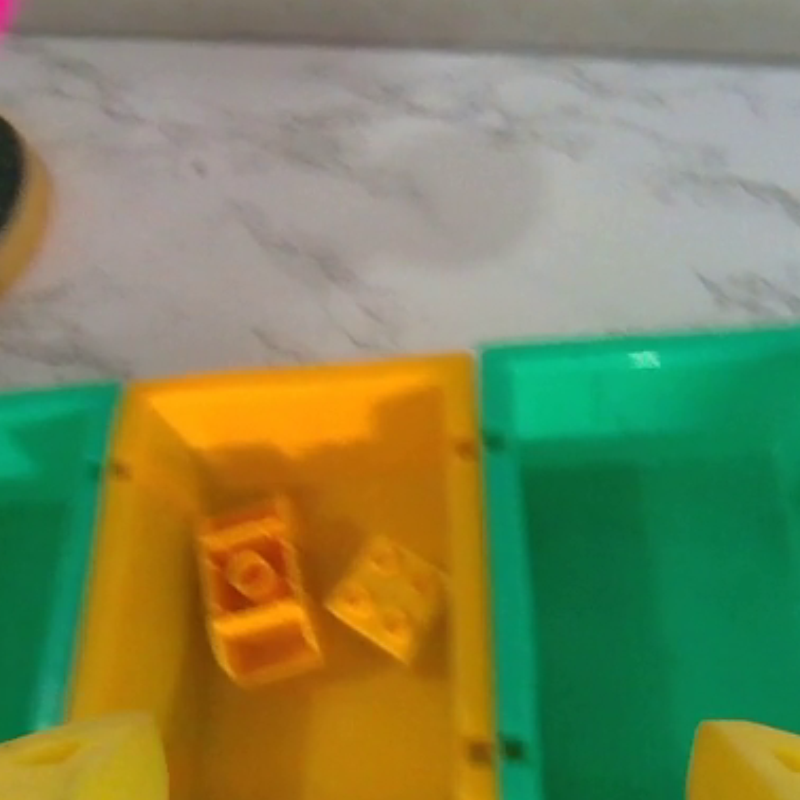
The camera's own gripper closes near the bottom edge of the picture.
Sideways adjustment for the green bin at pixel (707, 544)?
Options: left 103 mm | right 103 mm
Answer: right 103 mm
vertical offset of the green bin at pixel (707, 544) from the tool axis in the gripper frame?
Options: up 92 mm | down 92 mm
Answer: down 92 mm
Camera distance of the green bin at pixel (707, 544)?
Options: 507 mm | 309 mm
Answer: 309 mm
